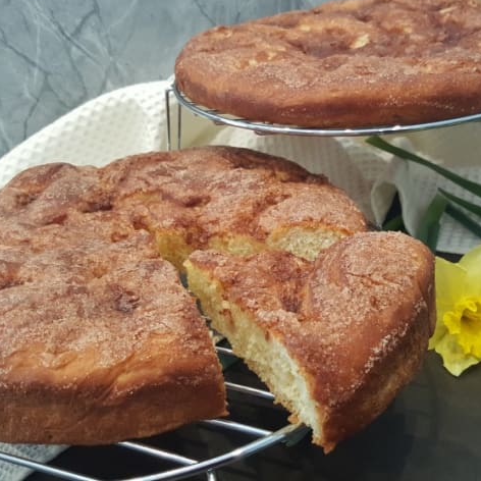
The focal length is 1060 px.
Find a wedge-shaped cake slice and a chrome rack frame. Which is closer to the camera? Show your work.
Wedge-shaped cake slice: pixel (325, 324), depth ≈ 51.8 cm
Chrome rack frame: pixel (410, 128), depth ≈ 60.1 cm
Compare the depths: 51.8 < 60.1
Closer: wedge-shaped cake slice
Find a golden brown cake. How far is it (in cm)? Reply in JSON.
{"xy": [377, 62], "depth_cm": 63.7}
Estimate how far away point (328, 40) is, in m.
0.711
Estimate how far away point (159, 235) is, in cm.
61.1
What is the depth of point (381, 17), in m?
0.740
